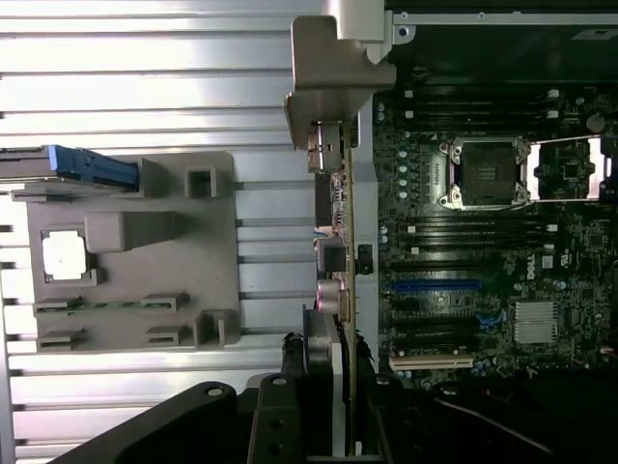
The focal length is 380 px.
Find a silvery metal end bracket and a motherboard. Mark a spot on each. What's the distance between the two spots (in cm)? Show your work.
Silvery metal end bracket: pixel (335, 76), depth: about 9.7 cm
Motherboard: pixel (498, 253), depth: about 40.2 cm
Difference across the image: about 20.4 cm
Depth difference = 40.2 - 9.7 = 30.5 cm
Straight-line distance = sqrt(difference across the image^2 + depth difference^2) = sqrt(20.4^2 + 30.5^2) = 36.7 cm
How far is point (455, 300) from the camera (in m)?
0.40
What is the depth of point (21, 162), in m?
0.25
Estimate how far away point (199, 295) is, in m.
0.41
